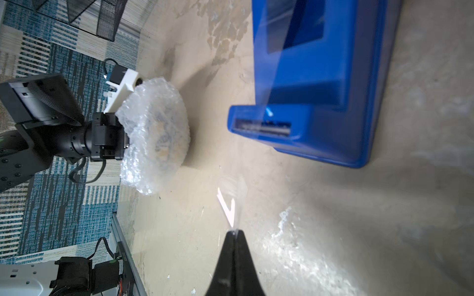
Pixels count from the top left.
To fit around the bubble wrap, the fingers should spread 65 millimetres.
